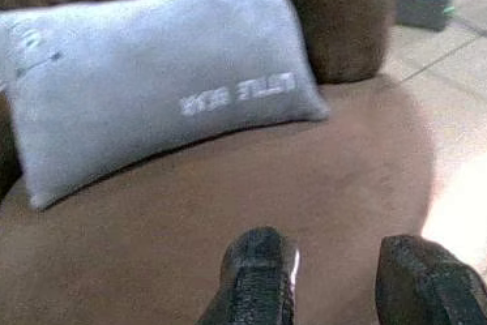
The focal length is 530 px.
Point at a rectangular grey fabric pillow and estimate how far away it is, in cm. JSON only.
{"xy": [148, 65], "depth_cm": 64.0}
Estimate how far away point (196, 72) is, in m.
0.648
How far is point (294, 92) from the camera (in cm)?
67.7
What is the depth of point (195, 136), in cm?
68.1
